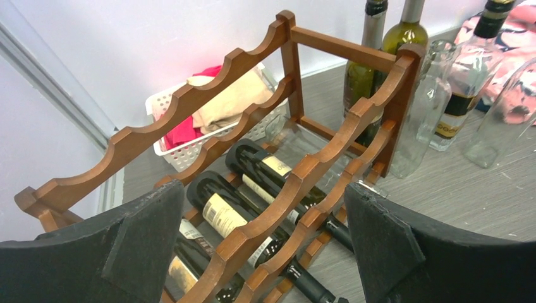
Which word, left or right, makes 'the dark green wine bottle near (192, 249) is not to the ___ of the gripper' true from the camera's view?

right

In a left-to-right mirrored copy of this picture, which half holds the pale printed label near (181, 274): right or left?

right

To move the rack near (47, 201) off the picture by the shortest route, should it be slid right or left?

left

